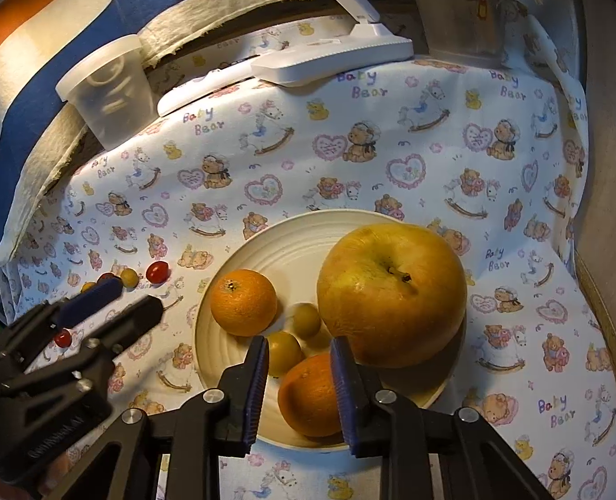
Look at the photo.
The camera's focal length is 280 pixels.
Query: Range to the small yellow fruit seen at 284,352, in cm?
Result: 16.2 cm.
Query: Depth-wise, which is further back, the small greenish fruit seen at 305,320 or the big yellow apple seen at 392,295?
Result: The small greenish fruit.
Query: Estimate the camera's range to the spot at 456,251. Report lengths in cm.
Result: 23.5 cm.
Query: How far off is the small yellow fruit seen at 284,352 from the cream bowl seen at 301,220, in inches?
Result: 5.0 in.
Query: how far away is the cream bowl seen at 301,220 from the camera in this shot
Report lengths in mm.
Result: 252 mm.
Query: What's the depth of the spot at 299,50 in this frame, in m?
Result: 0.182 m.
